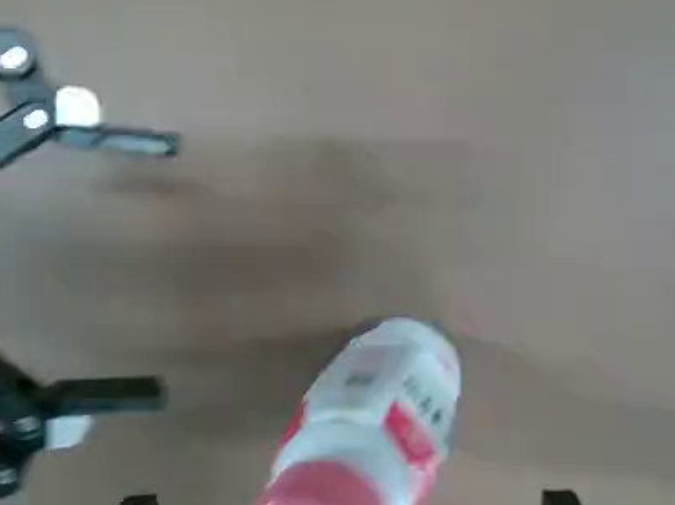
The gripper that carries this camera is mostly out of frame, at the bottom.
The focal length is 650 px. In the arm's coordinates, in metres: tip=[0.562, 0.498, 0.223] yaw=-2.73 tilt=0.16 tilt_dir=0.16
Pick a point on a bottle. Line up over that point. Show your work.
Bottle: pixel (365, 444)
Spot straight below the gripper: (392, 426)
Error right in the image ~ -0.006 m
Error up in the image ~ -0.002 m
Image right, in the arm's axes = (cos(yaw), sin(yaw)) = (cos(-2.73), sin(-2.73)) = (-0.916, -0.400)
Image up, in the arm's axes = (-sin(yaw), cos(yaw)) = (0.400, -0.916)
Move = error right * image right + error up * image up = -0.006 * (-0.916, -0.400) + (-0.002) * (0.400, -0.916) = (0.005, 0.004) m
Target = tip + move = (0.562, 0.498) + (0.005, 0.004) = (0.567, 0.502) m
Distance to move = sqrt(0.005**2 + 0.004**2) = 0.006 m
Lined up before the move (within 0.02 m)? 0.006 < 0.02, so yes
